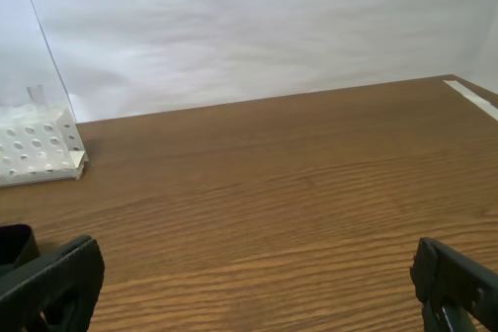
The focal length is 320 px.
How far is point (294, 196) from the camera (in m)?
0.381
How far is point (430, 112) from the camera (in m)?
0.548
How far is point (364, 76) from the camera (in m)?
0.657
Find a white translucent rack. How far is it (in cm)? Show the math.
Pixel: (11, 145)
Edges: (5, 107), (15, 183)
Size in the image = √((15 - 5)² + (183 - 107)²) = 77 px
Actual size ≈ 10.3 cm
Depth = focal length × actual size / size in the image = 320 × 10.3 / 77 = 42.8 cm
